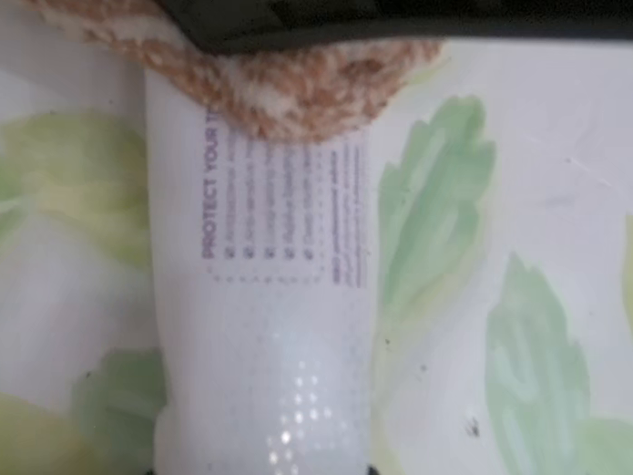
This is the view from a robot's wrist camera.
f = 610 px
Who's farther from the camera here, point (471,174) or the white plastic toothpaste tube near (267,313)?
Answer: point (471,174)
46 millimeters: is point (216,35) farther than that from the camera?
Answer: Yes.
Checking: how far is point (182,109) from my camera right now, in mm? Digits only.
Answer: 95
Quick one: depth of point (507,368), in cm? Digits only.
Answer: 11.9
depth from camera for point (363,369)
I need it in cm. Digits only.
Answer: 10.1
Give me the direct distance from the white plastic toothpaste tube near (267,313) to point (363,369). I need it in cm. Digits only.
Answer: 2.0
